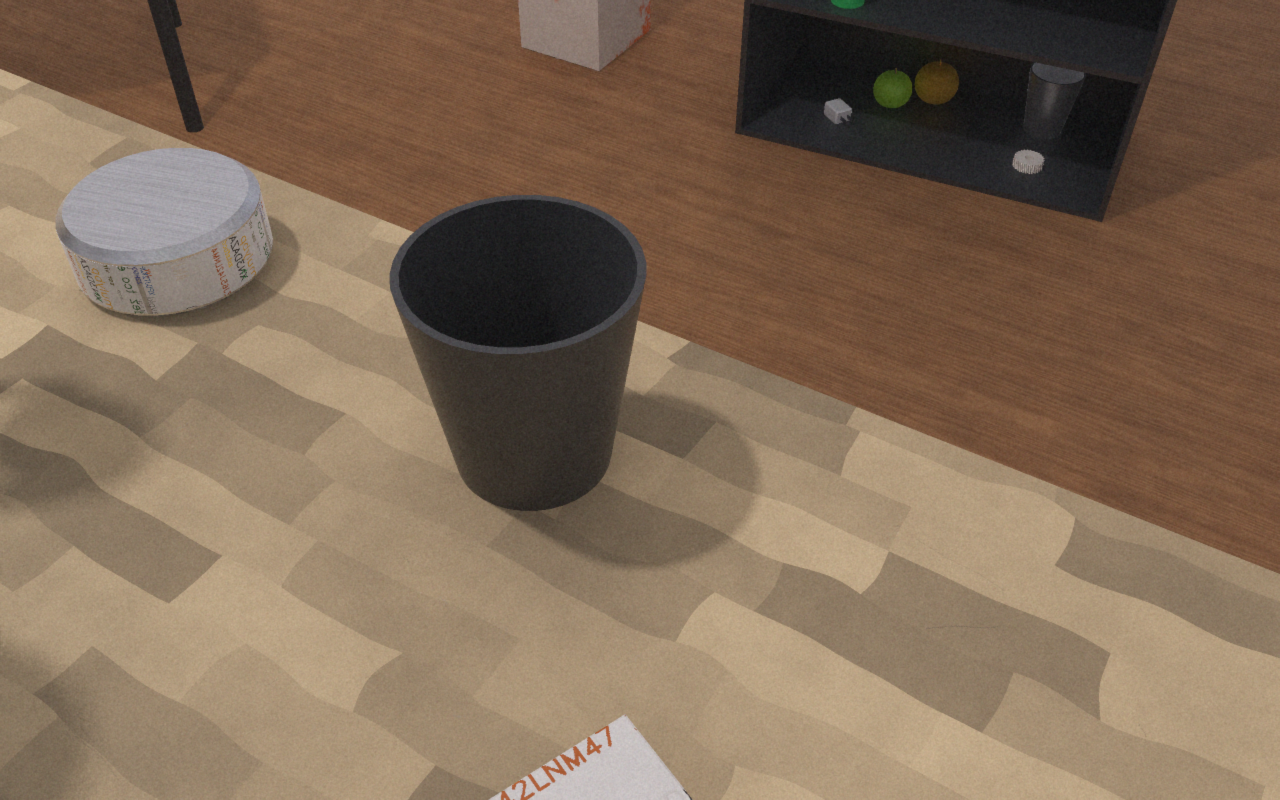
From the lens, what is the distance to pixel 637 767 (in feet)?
1.10

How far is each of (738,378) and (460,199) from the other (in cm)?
138.0

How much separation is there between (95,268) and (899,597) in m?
0.35

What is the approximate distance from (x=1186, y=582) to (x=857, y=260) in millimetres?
1314

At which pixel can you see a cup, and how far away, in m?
(523,296), 0.441 m

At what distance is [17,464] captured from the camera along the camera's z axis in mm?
446

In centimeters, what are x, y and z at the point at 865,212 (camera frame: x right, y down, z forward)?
(33.8, -28.1, 177.4)

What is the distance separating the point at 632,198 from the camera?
1797 millimetres

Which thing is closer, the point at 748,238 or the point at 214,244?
the point at 214,244

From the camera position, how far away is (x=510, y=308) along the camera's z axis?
0.44 metres

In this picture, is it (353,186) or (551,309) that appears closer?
(551,309)

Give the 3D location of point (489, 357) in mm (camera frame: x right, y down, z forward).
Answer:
(-46, -13, 362)

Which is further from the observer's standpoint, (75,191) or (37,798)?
(75,191)

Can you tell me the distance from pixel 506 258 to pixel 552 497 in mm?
88

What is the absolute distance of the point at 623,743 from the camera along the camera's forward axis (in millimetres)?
341

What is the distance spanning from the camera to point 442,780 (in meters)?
0.35

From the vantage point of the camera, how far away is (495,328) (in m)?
0.45

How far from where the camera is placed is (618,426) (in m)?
0.46
